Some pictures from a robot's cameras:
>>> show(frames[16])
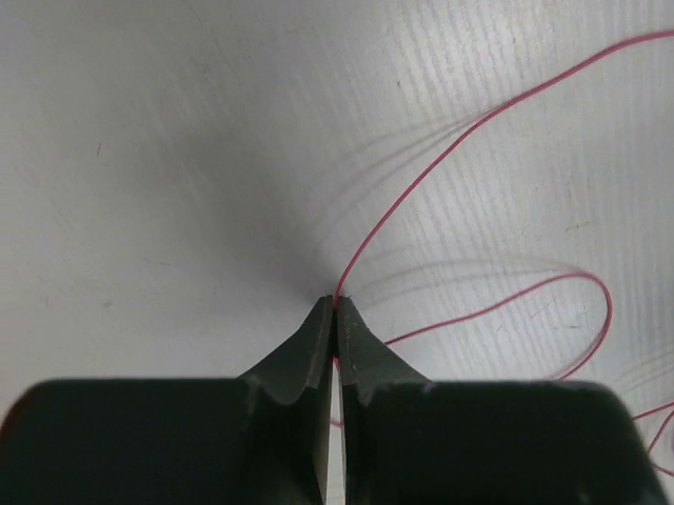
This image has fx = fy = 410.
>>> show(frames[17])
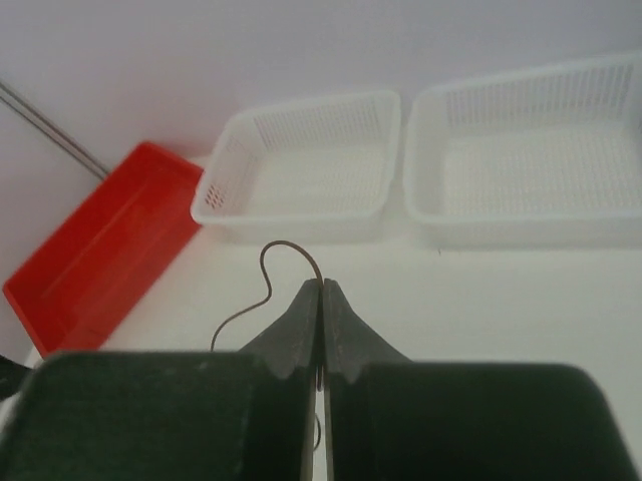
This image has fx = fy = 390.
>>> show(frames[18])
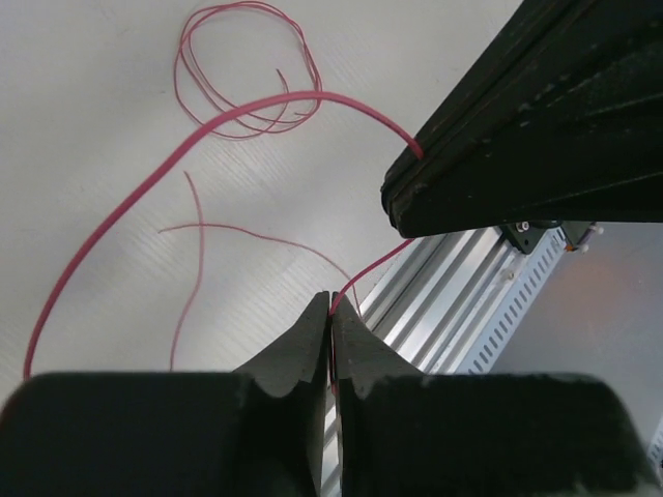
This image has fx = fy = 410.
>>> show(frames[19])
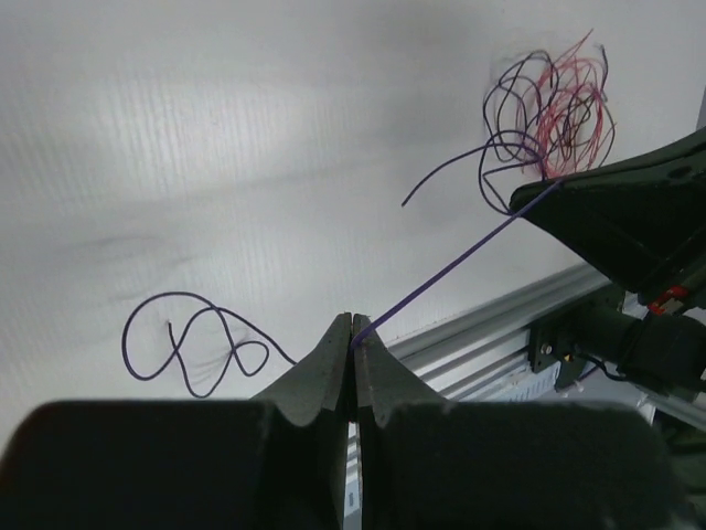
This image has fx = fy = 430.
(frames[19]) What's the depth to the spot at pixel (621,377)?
18.7 inches
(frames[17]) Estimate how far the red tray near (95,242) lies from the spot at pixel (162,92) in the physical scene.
14.9 inches
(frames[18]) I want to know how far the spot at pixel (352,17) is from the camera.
13.8 inches
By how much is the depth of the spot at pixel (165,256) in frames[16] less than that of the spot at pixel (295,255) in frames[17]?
21.4 inches
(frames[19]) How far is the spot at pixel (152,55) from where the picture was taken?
9.1 inches
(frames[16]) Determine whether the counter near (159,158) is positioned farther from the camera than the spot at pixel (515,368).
no
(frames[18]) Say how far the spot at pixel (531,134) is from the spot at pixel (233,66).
11.2 inches
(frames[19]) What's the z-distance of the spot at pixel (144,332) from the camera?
10.7 inches
